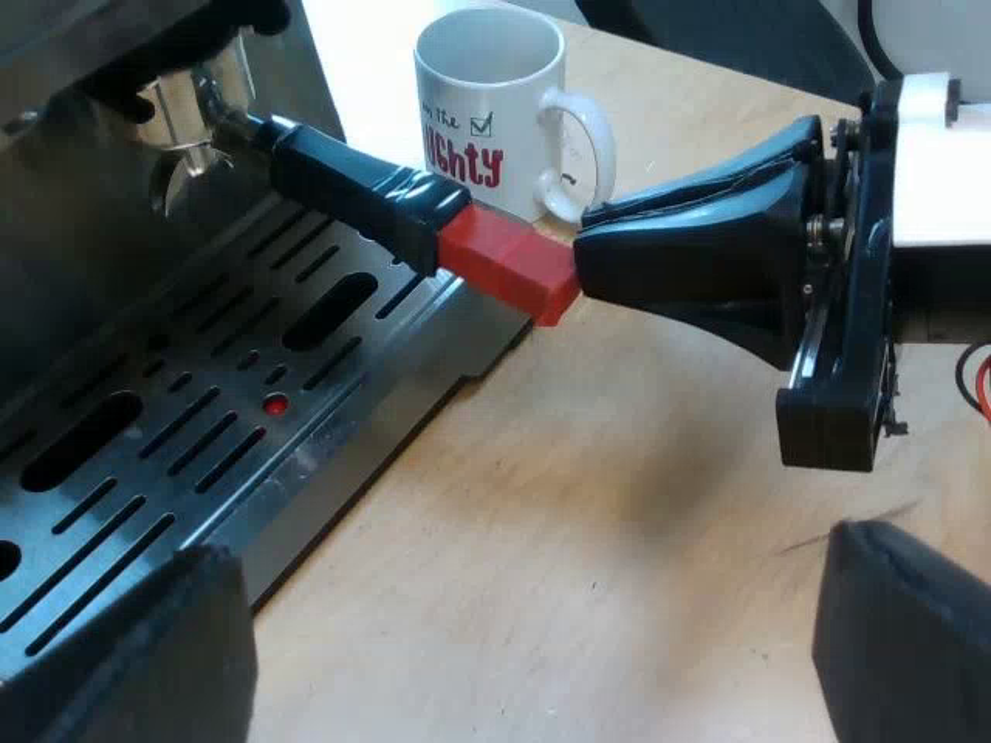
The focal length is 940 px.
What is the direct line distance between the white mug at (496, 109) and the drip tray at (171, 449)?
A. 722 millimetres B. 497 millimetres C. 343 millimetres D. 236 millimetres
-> D
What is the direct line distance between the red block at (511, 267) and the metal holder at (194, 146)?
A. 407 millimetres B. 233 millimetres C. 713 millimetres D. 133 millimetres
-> D
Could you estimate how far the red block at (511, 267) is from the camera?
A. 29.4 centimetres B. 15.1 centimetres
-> A
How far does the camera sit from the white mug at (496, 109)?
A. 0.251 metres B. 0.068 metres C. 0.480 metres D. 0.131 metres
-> C
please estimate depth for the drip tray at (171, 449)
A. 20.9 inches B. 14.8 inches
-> B
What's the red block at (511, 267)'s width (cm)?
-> 2.5 centimetres
